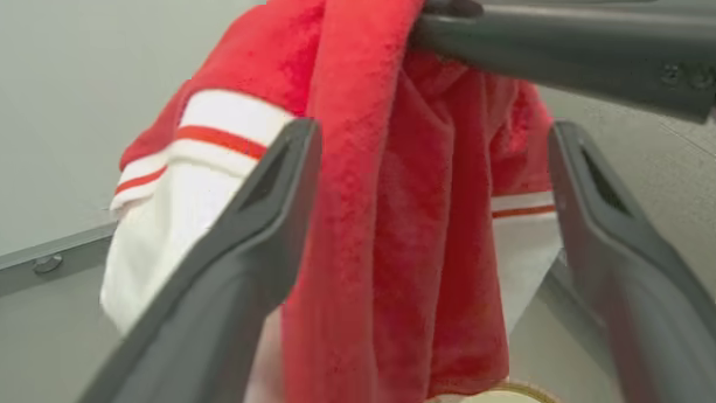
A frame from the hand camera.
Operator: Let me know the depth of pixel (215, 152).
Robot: 0.138 metres
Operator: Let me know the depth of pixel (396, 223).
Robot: 0.140 metres
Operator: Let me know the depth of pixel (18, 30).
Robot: 0.707 metres
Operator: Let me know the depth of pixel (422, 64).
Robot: 0.131 metres
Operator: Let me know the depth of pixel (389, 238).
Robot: 0.140 metres
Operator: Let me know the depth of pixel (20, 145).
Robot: 0.781 metres
